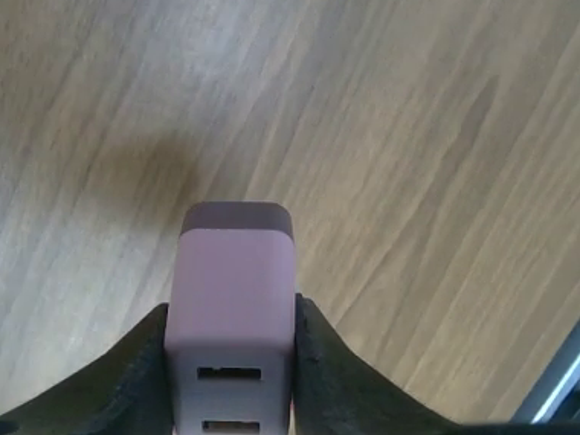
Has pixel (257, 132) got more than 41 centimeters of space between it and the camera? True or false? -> false
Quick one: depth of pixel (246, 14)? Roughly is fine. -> around 17 centimeters
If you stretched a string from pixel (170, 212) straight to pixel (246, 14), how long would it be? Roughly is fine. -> around 6 centimeters
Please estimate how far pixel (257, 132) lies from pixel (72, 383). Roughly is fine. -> around 11 centimeters
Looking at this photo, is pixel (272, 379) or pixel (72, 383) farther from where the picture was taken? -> pixel (272, 379)
